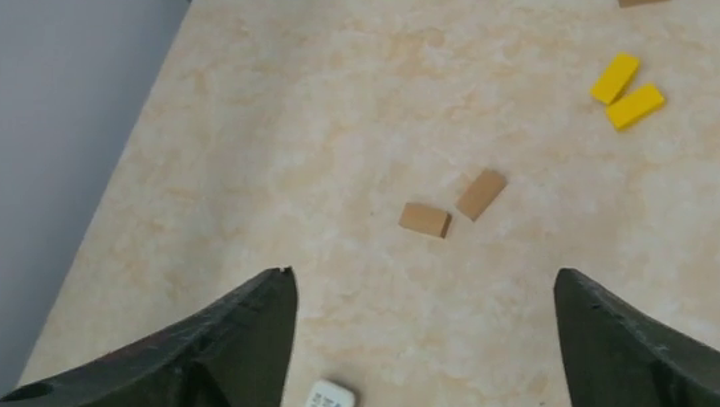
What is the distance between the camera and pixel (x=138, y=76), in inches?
about 38.1 in
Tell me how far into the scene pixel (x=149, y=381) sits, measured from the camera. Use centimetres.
about 8.0 cm
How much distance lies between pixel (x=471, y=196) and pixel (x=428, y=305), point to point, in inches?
about 4.5 in
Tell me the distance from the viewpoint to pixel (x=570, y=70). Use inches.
about 22.3 in
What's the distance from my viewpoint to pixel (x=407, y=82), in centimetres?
about 66.9 cm
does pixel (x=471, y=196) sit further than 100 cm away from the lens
no
